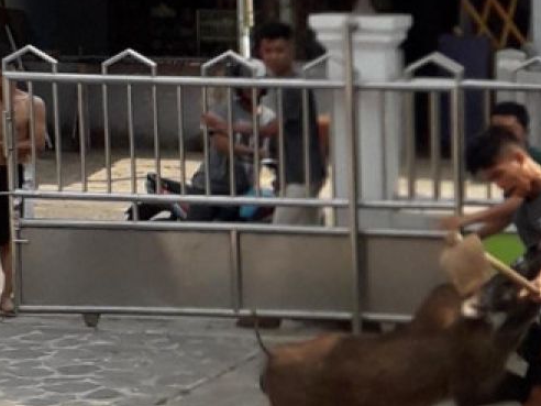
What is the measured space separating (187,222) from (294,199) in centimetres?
63

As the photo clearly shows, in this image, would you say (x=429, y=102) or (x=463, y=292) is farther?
(x=429, y=102)

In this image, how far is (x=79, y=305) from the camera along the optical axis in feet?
36.9

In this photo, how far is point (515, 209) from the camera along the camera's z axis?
7888 millimetres

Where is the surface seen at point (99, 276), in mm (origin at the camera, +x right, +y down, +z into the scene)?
(-930, 401, 11196)

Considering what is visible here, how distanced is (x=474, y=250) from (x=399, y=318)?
3003mm

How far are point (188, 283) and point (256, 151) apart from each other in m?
0.81

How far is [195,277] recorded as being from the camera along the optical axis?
11.1 m

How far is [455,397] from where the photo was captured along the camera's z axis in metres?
7.70

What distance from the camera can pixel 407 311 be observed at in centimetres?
1054

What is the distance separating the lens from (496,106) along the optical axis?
10.1 m

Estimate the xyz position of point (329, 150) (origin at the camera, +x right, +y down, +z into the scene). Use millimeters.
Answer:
(304, -273, 10697)

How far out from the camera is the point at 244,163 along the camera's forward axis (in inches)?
433

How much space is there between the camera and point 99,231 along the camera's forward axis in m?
11.1

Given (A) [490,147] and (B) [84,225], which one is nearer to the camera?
(A) [490,147]

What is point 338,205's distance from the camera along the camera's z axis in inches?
419

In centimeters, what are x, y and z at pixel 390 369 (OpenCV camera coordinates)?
(45, 62, 768)

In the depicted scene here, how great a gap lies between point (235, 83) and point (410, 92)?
94 cm

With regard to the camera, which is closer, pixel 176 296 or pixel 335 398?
pixel 335 398

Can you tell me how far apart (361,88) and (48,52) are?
11.2 metres

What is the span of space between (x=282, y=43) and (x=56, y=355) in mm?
2007
